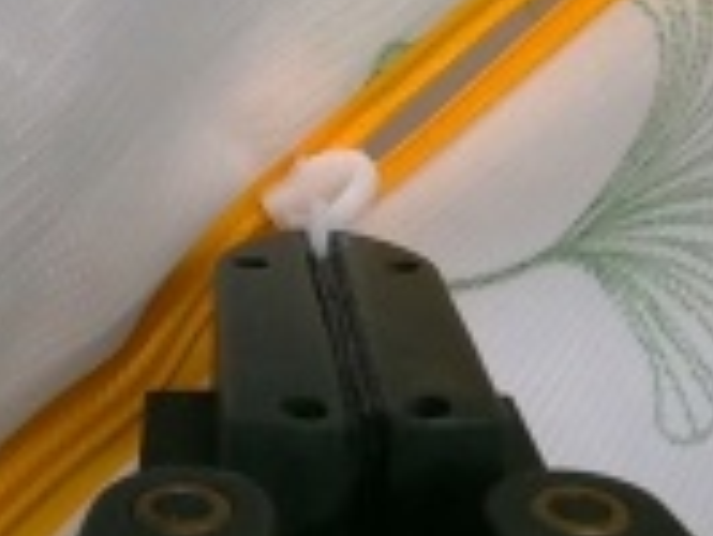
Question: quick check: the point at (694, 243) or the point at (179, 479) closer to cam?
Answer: The point at (179, 479)

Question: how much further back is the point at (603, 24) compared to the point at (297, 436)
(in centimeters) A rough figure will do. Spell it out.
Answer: Eight centimetres

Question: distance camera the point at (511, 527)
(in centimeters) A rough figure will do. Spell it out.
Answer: Seven centimetres

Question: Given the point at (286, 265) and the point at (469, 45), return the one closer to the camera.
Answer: The point at (286, 265)

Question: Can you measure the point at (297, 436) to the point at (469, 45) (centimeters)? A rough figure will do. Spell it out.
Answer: Seven centimetres

